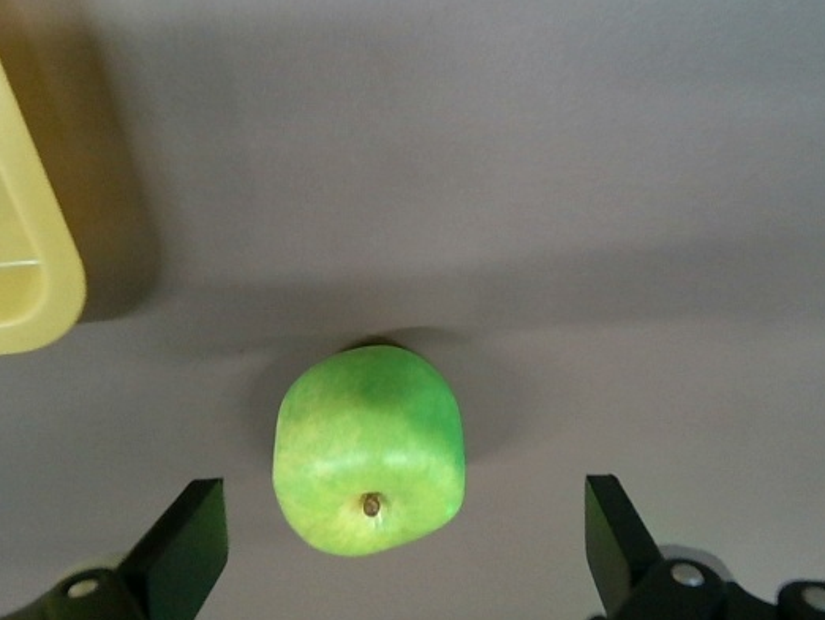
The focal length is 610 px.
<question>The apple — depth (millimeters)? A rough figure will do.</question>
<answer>216 mm</answer>
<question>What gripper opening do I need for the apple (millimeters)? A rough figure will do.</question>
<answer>75 mm</answer>
